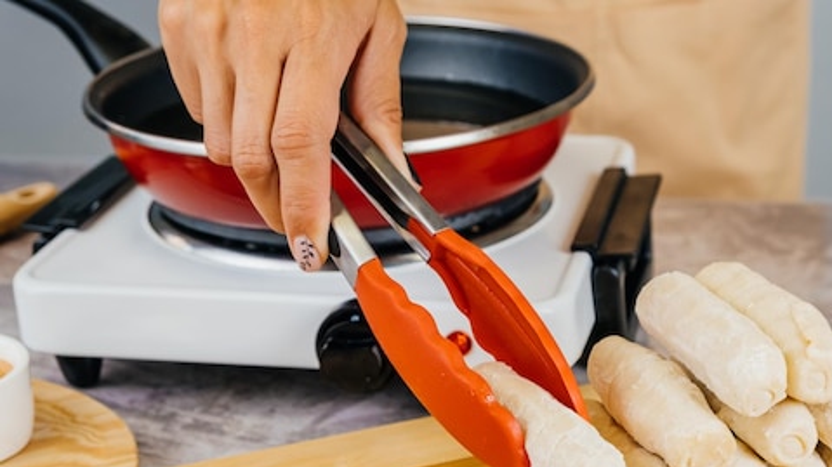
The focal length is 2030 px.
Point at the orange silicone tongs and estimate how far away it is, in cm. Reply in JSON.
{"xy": [419, 327], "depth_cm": 80.8}
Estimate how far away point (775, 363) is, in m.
0.799
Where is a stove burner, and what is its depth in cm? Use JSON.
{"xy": [381, 238], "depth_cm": 96.7}
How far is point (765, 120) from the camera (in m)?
1.329
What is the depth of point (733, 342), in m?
0.805
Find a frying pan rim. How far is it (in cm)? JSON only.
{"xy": [410, 144], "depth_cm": 90.8}
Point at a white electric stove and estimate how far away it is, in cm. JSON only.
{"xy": [280, 297], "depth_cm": 93.7}
